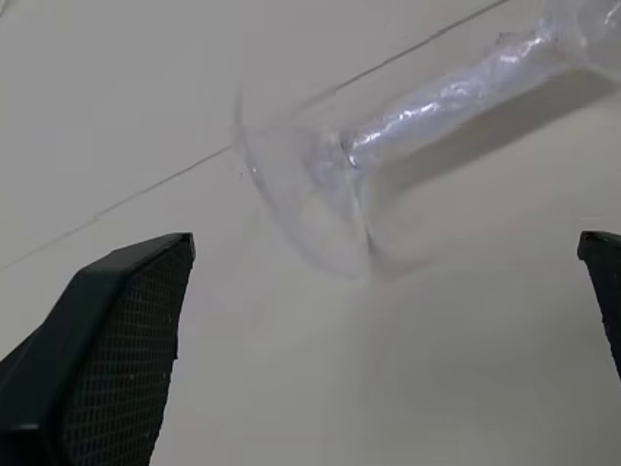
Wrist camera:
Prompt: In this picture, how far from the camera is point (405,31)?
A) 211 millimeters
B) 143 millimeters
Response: A) 211 millimeters

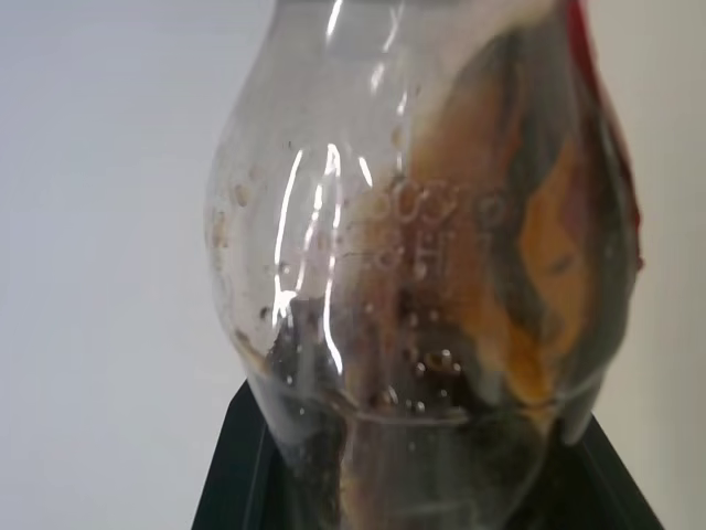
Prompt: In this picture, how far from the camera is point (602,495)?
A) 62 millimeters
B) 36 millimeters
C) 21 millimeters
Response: A) 62 millimeters

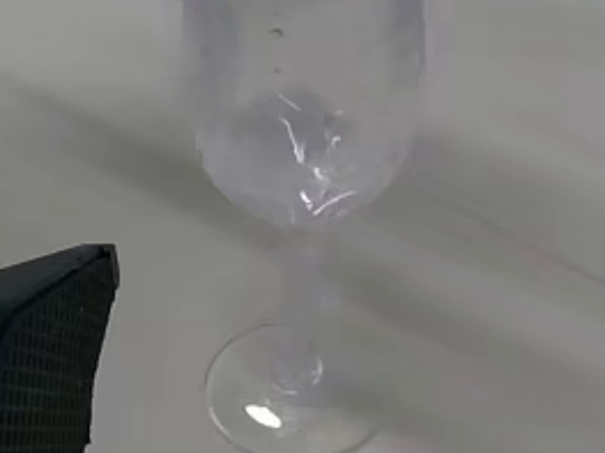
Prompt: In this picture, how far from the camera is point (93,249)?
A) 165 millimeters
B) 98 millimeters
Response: B) 98 millimeters

